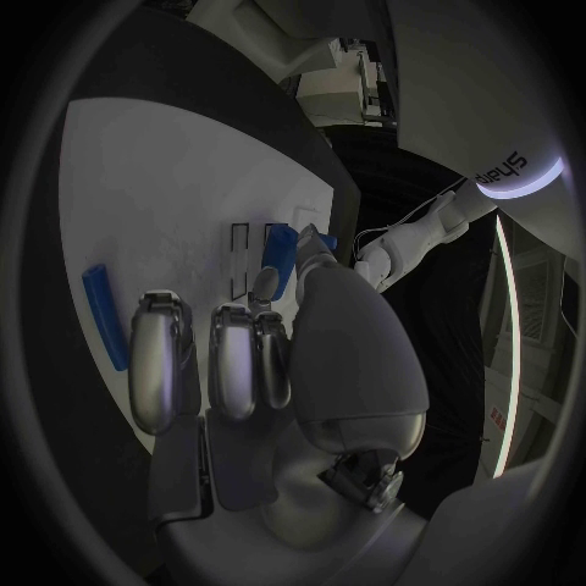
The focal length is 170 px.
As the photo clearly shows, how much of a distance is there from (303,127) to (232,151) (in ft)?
0.435

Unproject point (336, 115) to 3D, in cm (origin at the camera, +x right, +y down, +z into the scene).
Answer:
(36.7, -109.0, 95.4)

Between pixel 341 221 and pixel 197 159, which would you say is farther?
pixel 341 221

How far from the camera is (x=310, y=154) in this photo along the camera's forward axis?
0.217 m

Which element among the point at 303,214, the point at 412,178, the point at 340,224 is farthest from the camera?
the point at 412,178

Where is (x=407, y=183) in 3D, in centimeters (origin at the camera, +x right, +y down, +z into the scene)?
(82.3, -60.5, 87.2)

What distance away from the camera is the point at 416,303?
2.536 ft

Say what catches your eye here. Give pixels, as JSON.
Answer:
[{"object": "slim blue bar", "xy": [104, 318]}]

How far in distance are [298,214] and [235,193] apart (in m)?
0.111

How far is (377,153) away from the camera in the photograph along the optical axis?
0.916 m

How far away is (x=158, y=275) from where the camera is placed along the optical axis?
3.55 inches

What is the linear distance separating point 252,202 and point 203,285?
0.078 metres

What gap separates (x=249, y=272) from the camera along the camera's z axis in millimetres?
161

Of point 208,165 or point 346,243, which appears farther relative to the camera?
point 346,243

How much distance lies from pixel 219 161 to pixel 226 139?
1.8 centimetres

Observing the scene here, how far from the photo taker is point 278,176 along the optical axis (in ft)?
0.564

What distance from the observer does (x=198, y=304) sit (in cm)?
12.3

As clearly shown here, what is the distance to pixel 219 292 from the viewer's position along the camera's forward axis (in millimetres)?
139
